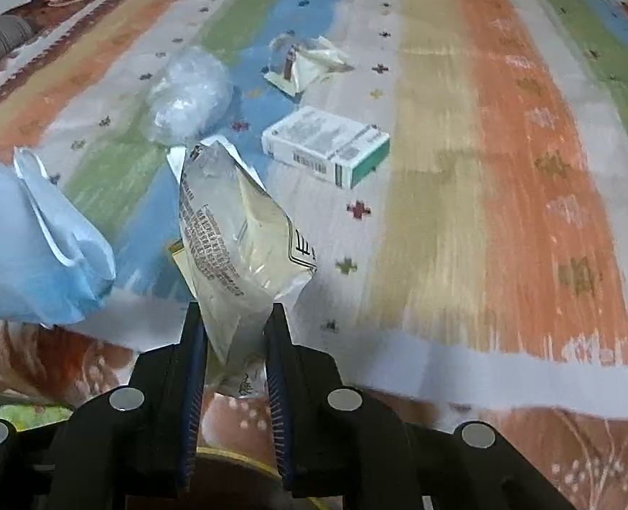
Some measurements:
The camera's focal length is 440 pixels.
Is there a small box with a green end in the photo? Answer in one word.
Yes

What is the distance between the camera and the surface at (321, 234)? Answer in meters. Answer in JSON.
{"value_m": 0.346}

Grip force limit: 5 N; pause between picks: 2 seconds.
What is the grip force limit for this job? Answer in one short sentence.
The grip force limit is 5 N.

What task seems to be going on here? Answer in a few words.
Picking up discarded wrappers

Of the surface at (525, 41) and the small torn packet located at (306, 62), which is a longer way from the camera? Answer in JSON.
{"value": "surface at (525, 41)"}

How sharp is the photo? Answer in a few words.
Slightly soft and grainy

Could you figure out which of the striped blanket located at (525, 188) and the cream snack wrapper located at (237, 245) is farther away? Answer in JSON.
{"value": "striped blanket"}

